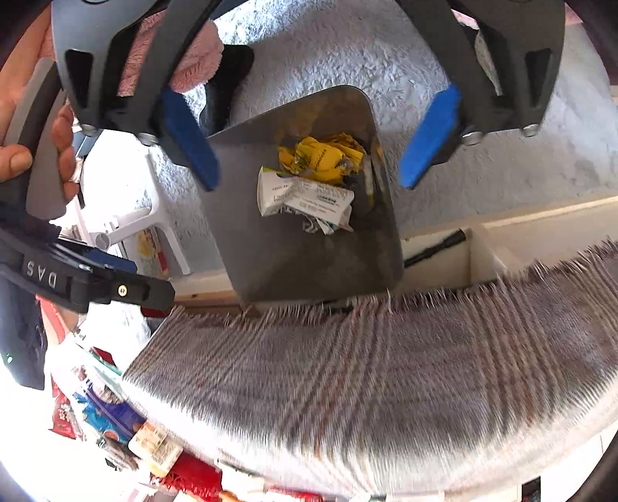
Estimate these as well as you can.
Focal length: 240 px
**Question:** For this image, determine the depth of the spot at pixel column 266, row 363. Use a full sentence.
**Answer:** The range from the camera to the spot at pixel column 266, row 363 is 18.3 cm.

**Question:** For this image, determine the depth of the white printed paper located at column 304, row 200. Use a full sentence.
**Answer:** The white printed paper located at column 304, row 200 sits 33.4 cm from the camera.

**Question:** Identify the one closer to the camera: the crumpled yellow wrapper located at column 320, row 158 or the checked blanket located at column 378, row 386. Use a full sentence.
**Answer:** Between the crumpled yellow wrapper located at column 320, row 158 and the checked blanket located at column 378, row 386, the lens is nearest to the checked blanket.

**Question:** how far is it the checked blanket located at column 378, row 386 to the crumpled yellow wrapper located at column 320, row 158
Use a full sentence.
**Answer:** The actual distance between the checked blanket located at column 378, row 386 and the crumpled yellow wrapper located at column 320, row 158 is close to 29.5 cm.

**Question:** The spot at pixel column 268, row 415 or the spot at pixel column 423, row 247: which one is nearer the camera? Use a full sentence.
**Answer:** Comparing how far the spot at pixel column 268, row 415 and the spot at pixel column 423, row 247 are from the camera, the nearer is the spot at pixel column 268, row 415.

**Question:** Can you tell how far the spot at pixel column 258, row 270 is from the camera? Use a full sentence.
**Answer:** Along the camera's viewing axis, the spot at pixel column 258, row 270 is 26.8 cm out.

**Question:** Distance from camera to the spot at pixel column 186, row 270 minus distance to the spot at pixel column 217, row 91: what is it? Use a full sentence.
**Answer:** The depth offset of the spot at pixel column 186, row 270 relative to the spot at pixel column 217, row 91 is 26.6 cm.

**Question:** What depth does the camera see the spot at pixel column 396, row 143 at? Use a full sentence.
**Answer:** Along the camera's viewing axis, the spot at pixel column 396, row 143 is 35.4 cm out.

